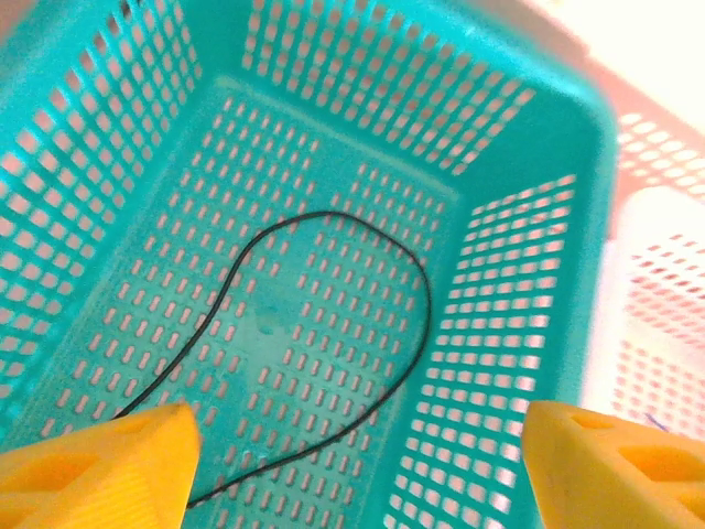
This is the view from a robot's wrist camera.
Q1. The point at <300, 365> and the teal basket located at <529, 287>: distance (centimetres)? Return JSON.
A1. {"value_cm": 14}

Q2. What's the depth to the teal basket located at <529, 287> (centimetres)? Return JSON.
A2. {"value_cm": 23}

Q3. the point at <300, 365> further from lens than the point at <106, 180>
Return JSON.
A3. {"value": true}

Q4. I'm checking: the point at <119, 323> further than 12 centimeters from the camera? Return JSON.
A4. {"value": true}

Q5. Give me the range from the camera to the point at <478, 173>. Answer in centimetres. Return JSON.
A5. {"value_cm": 29}

